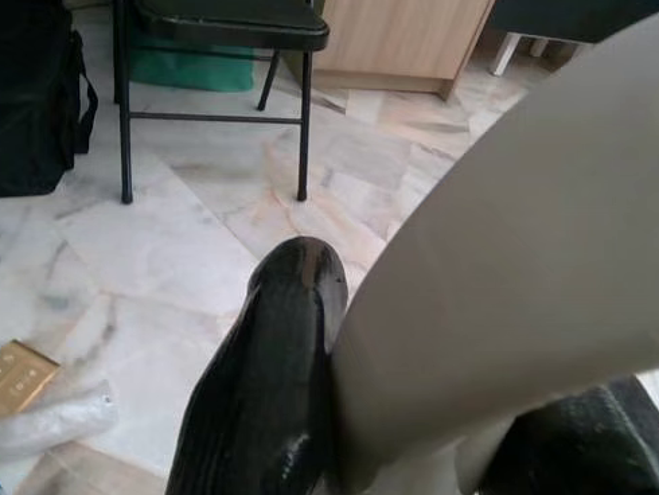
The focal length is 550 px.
Depth reading at point 159,28? In cm, please.
89.6

Depth reading at point 210,246? In cm, please.
107.5

Depth reading at point 577,347? In cm, please.
5.7

